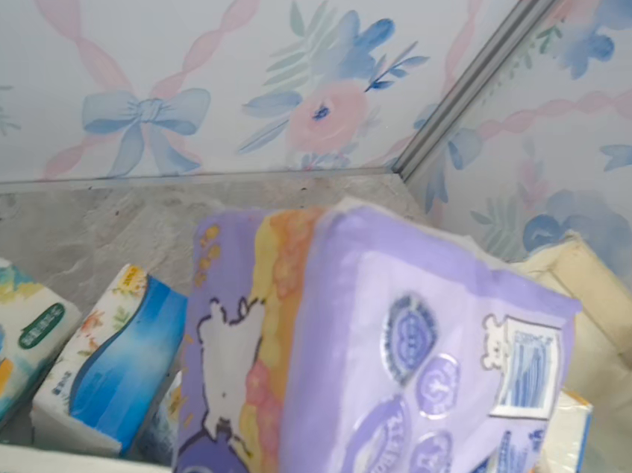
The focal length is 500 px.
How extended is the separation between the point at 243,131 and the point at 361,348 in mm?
605

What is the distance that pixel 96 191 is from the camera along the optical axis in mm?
549

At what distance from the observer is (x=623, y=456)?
0.36m

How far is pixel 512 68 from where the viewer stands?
0.81 meters

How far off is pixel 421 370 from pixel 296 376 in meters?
0.03

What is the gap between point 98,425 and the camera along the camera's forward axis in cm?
31.8

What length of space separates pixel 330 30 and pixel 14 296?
1.427ft

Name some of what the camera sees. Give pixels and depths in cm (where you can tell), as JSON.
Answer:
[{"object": "lavender tissue pack", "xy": [406, 450]}, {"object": "canvas bag", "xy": [622, 342], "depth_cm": 36.3}]

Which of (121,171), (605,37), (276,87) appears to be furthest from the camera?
(605,37)

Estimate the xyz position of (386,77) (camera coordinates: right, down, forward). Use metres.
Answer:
(0.095, -0.203, 0.736)

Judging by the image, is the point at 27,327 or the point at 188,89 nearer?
the point at 27,327

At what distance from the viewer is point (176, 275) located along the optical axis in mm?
533

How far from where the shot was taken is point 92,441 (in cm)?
31.8

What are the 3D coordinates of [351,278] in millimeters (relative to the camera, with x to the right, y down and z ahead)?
(5, 7, 80)

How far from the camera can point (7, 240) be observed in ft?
1.51

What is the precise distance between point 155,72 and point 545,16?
55.4 centimetres

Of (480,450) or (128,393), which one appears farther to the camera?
(128,393)

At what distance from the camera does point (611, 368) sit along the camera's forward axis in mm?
366
